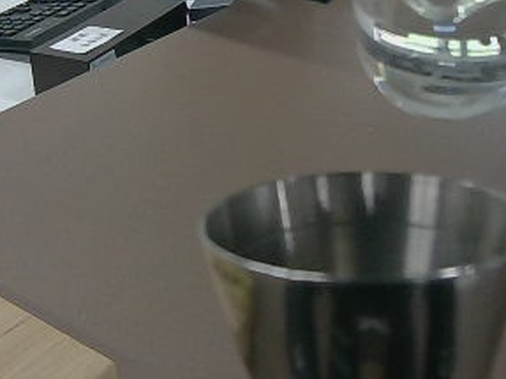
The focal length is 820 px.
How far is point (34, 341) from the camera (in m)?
0.426
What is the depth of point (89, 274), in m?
0.504
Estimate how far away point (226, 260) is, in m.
0.114
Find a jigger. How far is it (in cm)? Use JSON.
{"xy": [365, 284], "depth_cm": 10.8}
